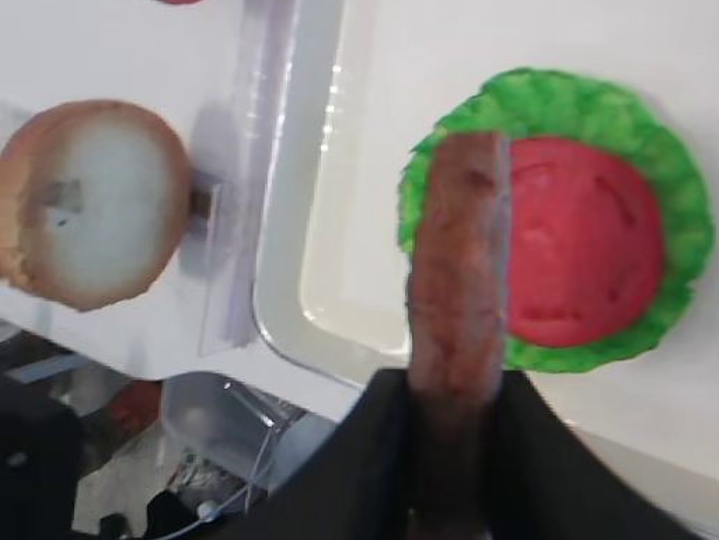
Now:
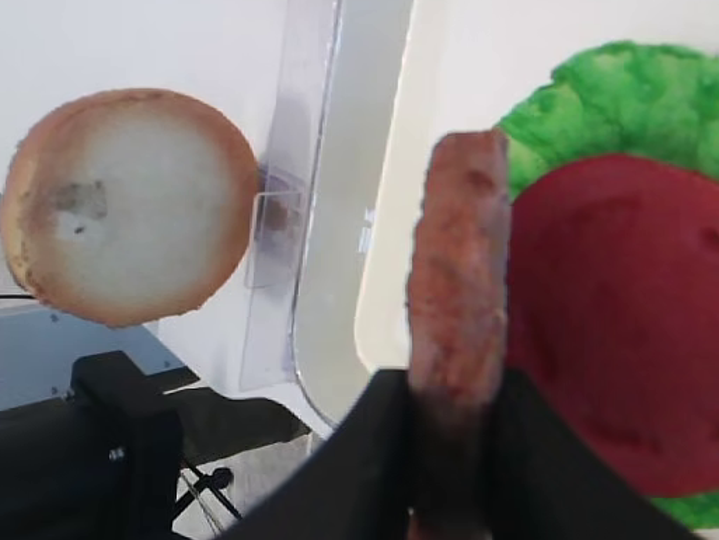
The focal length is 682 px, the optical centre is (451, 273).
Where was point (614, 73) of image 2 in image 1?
[521, 87]
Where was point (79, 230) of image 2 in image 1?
[62, 223]
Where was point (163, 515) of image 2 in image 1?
[60, 519]
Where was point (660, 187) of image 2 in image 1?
[565, 155]
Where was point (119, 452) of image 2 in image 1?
[20, 458]
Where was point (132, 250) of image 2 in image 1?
[100, 241]
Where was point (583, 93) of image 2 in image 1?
[501, 100]
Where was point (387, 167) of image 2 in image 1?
[323, 158]
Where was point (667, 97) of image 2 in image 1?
[557, 101]
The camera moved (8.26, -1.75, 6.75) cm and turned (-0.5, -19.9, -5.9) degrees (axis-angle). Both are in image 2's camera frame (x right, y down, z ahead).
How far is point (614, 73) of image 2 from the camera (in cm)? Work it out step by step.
In image 1: (521, 87)
Lens distortion: small
Without the rotation = (521, 87) rotated by (0.5, 19.9, 5.9) degrees = (803, 82)
Disparity in x = 803 - 614 = 189 px
Pixels from centre = 803 - 451 = 352 px
Depth = (focal length * move right - pixels from centre * move ahead) / disparity = (682 * 8.26 - 352 * 6.75) / 189 = (5633.32 - 2376) / 189 = 3257.32 / 189 = 17.2 cm
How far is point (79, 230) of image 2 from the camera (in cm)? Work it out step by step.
In image 1: (62, 223)
Lens distortion: small
Without the rotation = (62, 223) rotated by (0.5, 19.9, 5.9) degrees = (339, 199)
Disparity in x = 339 - 79 = 260 px
Pixels from centre = 339 - 451 = -112 px
Depth = (focal length * move right - pixels from centre * move ahead) / disparity = (682 * 8.26 - (-112) * 6.75) / 260 = (5633.32 - (-756)) / 260 = 6389.32 / 260 = 24.6 cm
